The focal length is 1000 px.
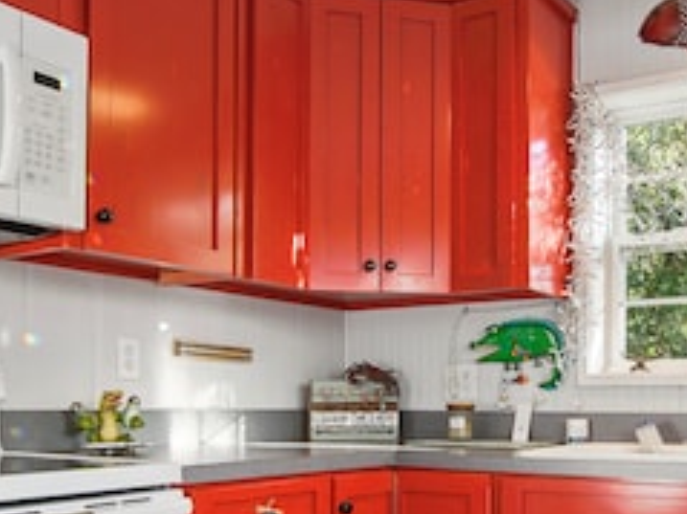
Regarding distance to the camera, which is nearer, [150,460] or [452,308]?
[150,460]

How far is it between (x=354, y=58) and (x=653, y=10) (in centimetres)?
92

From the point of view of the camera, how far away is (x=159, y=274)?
8.98ft

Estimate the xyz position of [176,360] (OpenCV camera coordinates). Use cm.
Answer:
(-46, 29, 285)

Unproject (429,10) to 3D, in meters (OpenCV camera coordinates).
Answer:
(0.26, -0.74, 3.05)

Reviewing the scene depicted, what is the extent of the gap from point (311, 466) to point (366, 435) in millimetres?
784

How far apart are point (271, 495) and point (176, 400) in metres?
0.67

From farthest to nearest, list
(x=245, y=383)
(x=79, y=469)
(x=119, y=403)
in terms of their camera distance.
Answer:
1. (x=245, y=383)
2. (x=119, y=403)
3. (x=79, y=469)

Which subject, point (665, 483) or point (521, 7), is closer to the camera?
point (665, 483)

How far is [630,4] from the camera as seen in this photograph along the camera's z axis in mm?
3098

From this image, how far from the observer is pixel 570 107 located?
10.3 ft

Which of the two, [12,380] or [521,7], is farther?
[521,7]

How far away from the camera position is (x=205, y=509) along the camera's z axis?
2.09 metres

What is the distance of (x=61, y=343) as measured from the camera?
253cm

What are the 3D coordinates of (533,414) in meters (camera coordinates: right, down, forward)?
(0.60, 0.50, 3.09)

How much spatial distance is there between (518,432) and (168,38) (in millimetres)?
1549

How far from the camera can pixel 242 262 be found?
8.76 ft

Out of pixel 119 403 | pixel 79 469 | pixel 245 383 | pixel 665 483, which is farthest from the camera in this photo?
pixel 245 383

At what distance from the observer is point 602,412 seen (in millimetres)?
2965

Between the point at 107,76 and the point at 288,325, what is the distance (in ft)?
3.94

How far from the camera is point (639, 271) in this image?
310 centimetres

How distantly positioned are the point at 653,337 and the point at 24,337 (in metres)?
1.82

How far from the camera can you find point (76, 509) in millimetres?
1786
